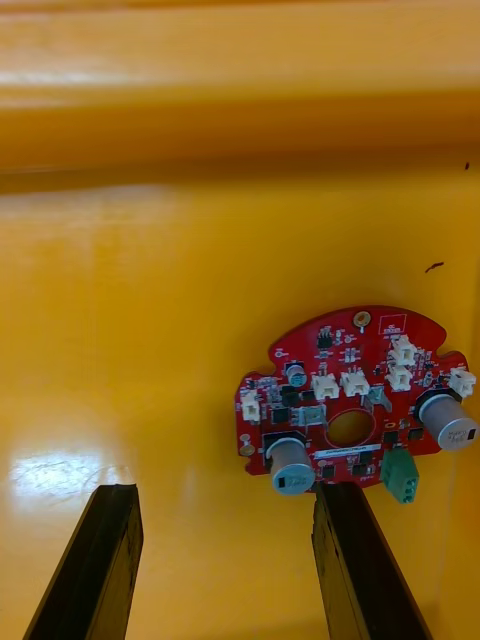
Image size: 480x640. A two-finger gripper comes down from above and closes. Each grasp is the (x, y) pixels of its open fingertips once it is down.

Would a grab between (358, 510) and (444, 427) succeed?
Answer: No

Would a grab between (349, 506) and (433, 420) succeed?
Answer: No

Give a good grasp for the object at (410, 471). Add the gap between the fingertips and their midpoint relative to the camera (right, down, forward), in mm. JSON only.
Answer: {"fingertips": [[361, 470], [430, 468]], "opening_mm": 31, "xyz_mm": [70, 67, 164]}

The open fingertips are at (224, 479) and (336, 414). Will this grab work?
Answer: Yes

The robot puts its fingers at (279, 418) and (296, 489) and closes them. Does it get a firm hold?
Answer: Yes

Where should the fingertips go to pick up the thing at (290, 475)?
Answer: [[239, 471], [333, 441]]

